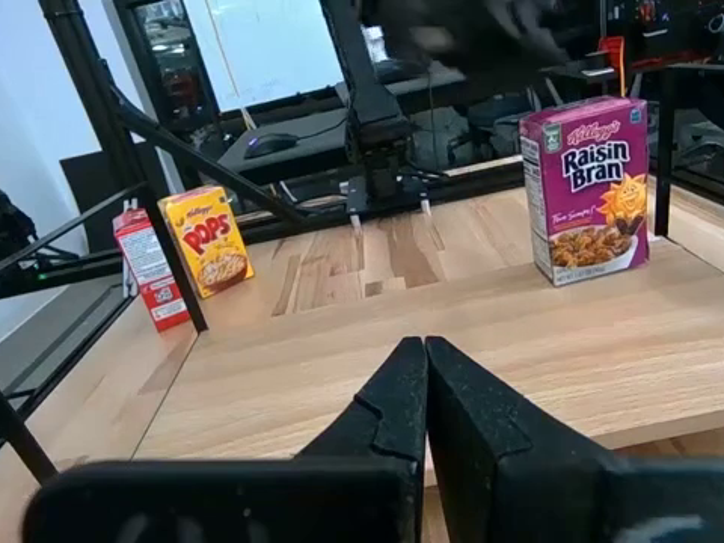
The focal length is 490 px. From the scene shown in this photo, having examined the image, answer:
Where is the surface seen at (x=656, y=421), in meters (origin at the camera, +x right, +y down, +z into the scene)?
(0.145, 0.074, 0.234)

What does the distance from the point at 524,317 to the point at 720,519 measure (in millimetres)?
318

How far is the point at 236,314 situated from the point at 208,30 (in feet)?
9.106

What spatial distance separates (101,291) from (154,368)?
387mm

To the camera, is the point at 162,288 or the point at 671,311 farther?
the point at 162,288

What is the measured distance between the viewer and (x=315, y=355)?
357 millimetres

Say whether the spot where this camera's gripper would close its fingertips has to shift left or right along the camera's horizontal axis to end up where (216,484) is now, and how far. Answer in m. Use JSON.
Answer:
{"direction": "left", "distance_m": 0.026}

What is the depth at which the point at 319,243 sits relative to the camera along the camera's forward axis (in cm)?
71.2

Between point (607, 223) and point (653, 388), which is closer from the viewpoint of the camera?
point (653, 388)

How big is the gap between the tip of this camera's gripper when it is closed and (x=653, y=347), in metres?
0.234

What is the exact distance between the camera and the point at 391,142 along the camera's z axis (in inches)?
28.07

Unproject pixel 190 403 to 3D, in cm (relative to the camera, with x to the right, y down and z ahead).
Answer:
(-11.6, 9.0, 33.7)

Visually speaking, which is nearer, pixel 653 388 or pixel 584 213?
pixel 653 388

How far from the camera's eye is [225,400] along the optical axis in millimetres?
332

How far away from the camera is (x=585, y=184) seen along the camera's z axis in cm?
33.2

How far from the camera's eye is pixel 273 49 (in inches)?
113.72

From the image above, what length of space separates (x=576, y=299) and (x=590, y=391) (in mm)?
98

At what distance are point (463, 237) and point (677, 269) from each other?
286 millimetres

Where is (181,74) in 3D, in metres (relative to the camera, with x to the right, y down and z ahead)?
(-1.117, -1.224, 3.106)

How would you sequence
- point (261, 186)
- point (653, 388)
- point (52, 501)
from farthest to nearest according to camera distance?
point (261, 186) → point (653, 388) → point (52, 501)

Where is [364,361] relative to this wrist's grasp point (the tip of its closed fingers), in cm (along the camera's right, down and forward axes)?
(-1.3, 4.2, 22.9)

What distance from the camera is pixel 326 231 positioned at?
0.753 m

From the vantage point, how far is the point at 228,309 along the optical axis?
0.573 metres

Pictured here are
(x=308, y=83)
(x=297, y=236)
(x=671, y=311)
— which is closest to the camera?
(x=671, y=311)

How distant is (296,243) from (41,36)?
3.297 metres

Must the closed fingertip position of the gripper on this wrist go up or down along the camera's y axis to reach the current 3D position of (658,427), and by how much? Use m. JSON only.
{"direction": "down", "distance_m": 0.057}

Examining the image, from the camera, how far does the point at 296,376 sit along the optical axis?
339mm
